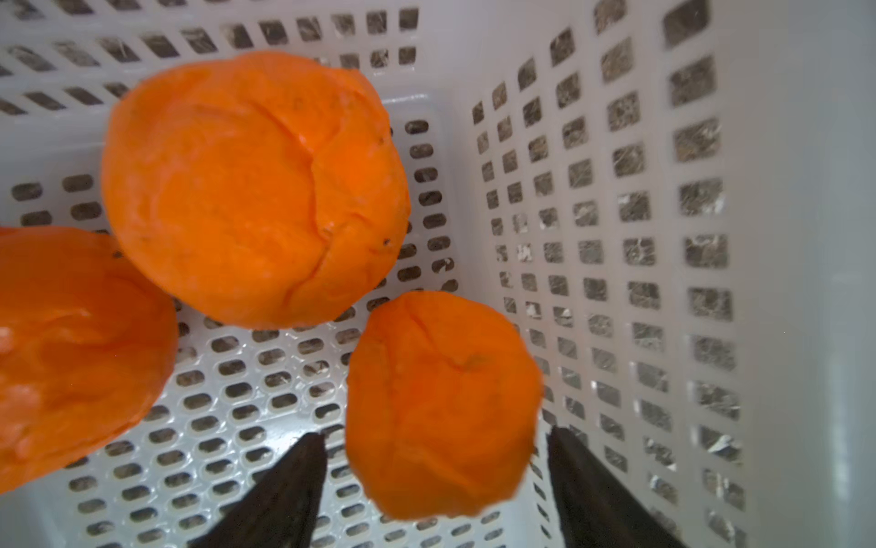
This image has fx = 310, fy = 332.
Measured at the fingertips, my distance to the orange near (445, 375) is 26 mm.
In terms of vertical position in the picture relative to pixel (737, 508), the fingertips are further up.
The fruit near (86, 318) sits 98 mm from the gripper's fingertips.
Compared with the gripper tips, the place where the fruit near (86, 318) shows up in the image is higher.
